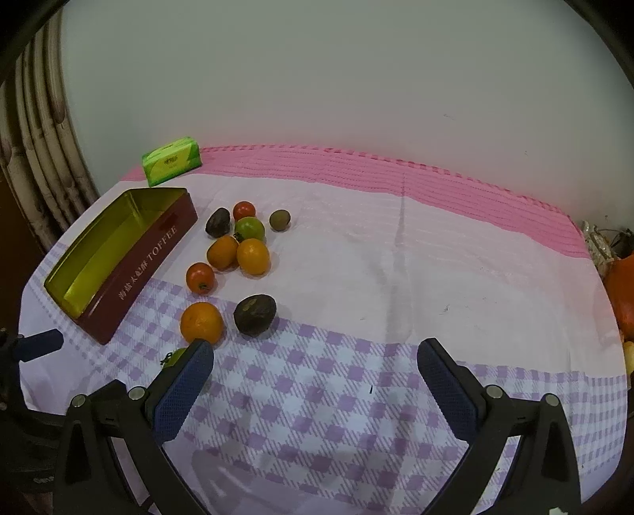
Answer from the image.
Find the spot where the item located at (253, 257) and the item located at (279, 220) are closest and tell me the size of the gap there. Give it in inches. 2
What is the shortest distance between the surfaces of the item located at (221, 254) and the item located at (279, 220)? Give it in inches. 2
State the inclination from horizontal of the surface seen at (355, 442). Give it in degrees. 0
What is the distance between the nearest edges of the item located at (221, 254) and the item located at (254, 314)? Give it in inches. 2
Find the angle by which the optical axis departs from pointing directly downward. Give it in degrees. 44
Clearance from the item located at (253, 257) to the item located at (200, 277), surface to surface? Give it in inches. 1
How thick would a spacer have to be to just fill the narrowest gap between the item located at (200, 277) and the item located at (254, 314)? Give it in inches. 2
